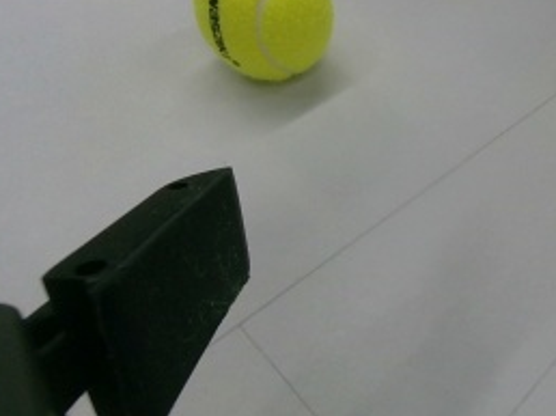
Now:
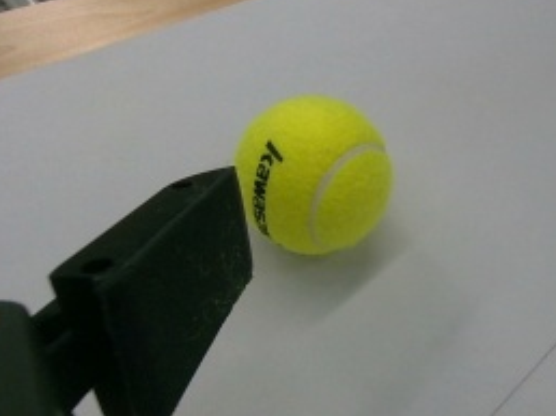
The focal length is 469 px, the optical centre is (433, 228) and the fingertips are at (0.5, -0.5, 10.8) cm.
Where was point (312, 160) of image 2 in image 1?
out of view
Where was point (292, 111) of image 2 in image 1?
out of view
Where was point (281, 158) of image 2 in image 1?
out of view
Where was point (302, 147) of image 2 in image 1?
out of view
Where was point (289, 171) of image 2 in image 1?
out of view
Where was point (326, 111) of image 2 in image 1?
out of view
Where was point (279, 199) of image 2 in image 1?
[229, 6]
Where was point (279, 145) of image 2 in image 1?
out of view
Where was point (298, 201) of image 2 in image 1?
[245, 6]
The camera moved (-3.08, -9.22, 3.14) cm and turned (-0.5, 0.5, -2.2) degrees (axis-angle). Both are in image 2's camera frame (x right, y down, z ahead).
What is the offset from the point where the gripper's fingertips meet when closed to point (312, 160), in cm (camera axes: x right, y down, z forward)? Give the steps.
Same point in image 1: out of view, so can't triangulate
Depth by eye ~ 16.9 cm
Right of the camera = (x - centre x) * depth / focal length = (312 - 433) * 16.9 / 469 = -4.4 cm
Down from the camera = (y - centre y) * depth / focal length = (160 - 228) * 16.9 / 469 = -2.5 cm
From the fingertips = (right, down, depth) - fingertips = (-4.4, -2.5, 16.9) - (0.5, -0.5, 10.8) = (-4.9, -2.0, 6.1) cm
Between the fingers? no
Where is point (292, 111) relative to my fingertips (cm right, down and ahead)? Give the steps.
Same point in image 1: out of view, so can't triangulate
Depth by eye ~ 17.6 cm
Right of the camera = (x - centre x) * depth / focal length = (292 - 433) * 17.6 / 469 = -5.3 cm
Down from the camera = (y - centre y) * depth / focal length = (111 - 228) * 17.6 / 469 = -4.4 cm
From the fingertips = (right, down, depth) - fingertips = (-5.3, -4.4, 17.6) - (0.5, -0.5, 10.8) = (-5.8, -3.9, 6.8) cm
Between the fingers? no
